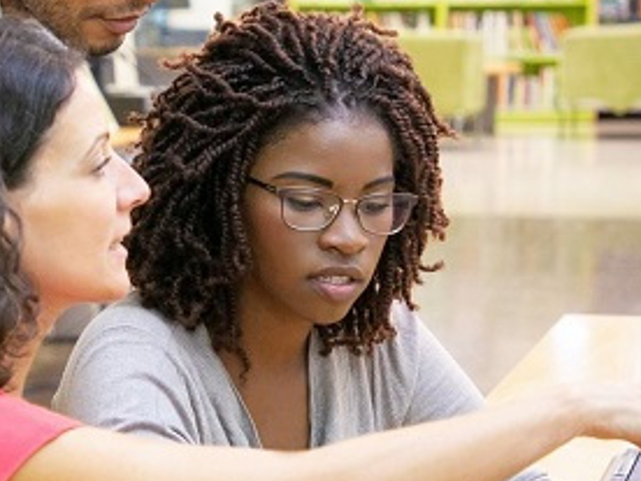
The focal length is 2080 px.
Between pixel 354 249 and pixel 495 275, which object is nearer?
pixel 354 249

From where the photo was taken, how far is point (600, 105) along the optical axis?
1450 centimetres

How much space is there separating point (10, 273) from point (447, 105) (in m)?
12.4

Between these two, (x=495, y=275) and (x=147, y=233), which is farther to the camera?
(x=495, y=275)

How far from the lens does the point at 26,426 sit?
1265mm

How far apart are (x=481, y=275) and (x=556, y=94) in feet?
23.0

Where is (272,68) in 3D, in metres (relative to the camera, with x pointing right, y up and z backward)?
(-0.05, 0.17, -2.09)

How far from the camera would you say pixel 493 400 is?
9.06 ft

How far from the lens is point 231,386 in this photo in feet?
6.61

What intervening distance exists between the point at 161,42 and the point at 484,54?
4.50 metres

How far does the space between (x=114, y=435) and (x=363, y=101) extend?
0.85 metres

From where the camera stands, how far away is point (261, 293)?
2.04 meters

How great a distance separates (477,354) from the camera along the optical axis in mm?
6521

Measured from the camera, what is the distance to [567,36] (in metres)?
14.0

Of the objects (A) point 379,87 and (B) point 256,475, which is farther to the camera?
(A) point 379,87

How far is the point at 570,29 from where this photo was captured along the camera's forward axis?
14.8 meters

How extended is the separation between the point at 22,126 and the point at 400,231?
2.68 ft

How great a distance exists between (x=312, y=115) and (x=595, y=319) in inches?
70.9

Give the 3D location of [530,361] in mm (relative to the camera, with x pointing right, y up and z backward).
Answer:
(333, -191, -3312)

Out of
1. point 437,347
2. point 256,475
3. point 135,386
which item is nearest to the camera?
point 256,475

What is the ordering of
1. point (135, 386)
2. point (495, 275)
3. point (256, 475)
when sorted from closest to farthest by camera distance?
point (256, 475) < point (135, 386) < point (495, 275)

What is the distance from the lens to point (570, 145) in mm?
13818

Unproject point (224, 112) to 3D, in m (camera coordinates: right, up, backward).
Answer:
(-0.10, 0.13, -2.07)
